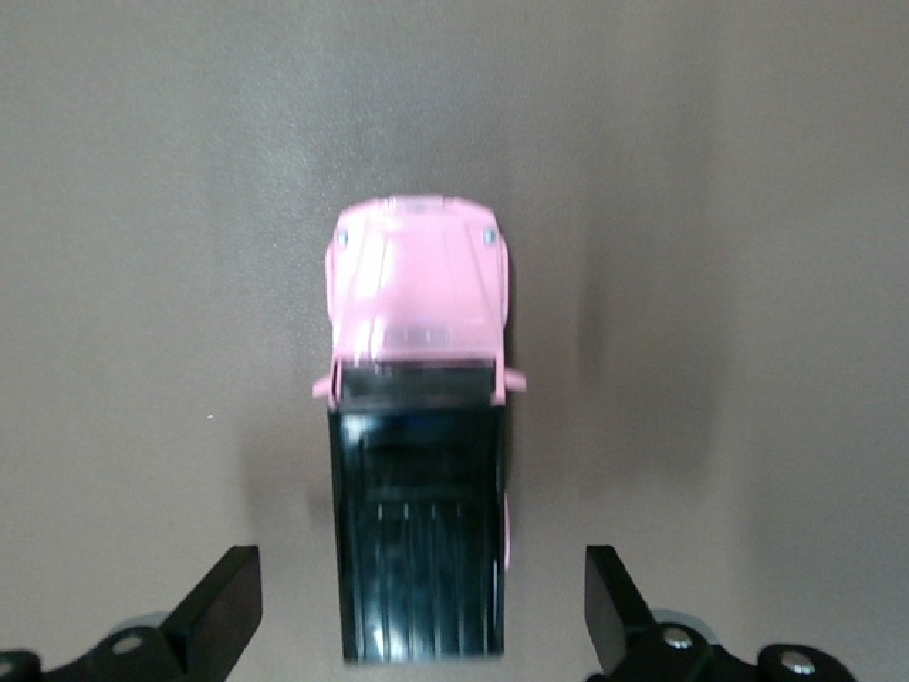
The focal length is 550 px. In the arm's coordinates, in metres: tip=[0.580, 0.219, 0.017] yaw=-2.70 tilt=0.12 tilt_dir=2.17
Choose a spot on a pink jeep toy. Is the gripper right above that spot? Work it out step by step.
Pink jeep toy: pixel (421, 476)
Spot straight below the gripper: (424, 555)
Gap right in the image ~ 0.001 m
Gap up in the image ~ 0.030 m
Image right, in the arm's axes = (cos(yaw), sin(yaw)) = (cos(-2.70), sin(-2.70)) = (-0.904, -0.427)
Image up, in the arm's axes = (-sin(yaw), cos(yaw)) = (0.427, -0.904)
Move = gap right * image right + gap up * image up = 0.001 * (-0.904, -0.427) + 0.030 * (0.427, -0.904) = (0.012, -0.028) m
New position = tip + move = (0.580, 0.219) + (0.012, -0.028) = (0.592, 0.191) m
Length of the move = sqrt(0.012**2 + (-0.028)**2) = 0.030 m
Lined up (within 0.02 m)? 0.030 >= 0.02, so no
